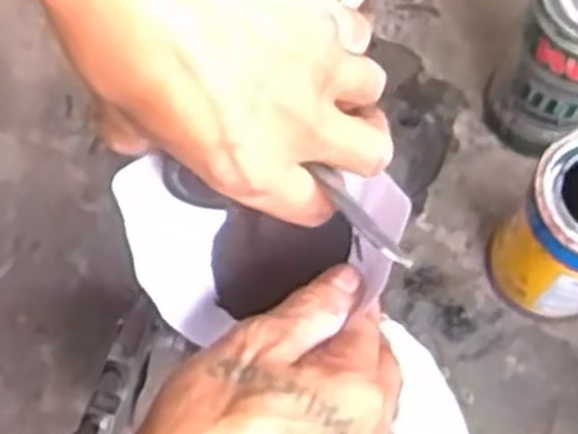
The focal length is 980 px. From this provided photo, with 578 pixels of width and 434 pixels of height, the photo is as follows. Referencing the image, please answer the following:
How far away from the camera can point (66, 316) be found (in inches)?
24.54

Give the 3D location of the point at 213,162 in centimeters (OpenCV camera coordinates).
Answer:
(-2.6, -1.9, 33.9)

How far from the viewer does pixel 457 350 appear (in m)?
0.606

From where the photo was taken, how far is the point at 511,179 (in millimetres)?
645

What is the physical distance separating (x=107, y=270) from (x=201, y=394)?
0.287 meters

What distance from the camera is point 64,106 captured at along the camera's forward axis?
2.152 ft

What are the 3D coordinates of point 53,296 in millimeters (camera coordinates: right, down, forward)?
(-151, 51, 627)

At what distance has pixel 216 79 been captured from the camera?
325 mm

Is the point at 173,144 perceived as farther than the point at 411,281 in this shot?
No

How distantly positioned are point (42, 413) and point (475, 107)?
0.342 m

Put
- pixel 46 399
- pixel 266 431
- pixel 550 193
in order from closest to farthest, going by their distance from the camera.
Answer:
pixel 266 431 → pixel 550 193 → pixel 46 399

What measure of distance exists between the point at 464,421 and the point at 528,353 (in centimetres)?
6.0

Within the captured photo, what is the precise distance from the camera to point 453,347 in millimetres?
606

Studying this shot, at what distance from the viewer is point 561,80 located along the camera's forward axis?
0.562m

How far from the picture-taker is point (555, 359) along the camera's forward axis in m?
0.605

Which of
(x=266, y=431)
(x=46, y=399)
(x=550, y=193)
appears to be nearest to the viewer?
(x=266, y=431)

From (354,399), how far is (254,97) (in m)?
0.120

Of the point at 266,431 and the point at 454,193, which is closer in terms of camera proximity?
the point at 266,431

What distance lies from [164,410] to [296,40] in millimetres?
141

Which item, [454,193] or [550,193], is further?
[454,193]

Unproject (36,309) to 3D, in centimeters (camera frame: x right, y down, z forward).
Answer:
(-16.1, 5.9, 62.5)

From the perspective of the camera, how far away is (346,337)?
0.394m

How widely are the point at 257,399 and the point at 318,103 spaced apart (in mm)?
108
